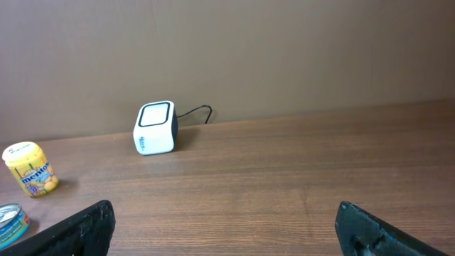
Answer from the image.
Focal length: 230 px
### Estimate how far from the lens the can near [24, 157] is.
approx. 419 millimetres

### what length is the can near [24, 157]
approx. 111 millimetres

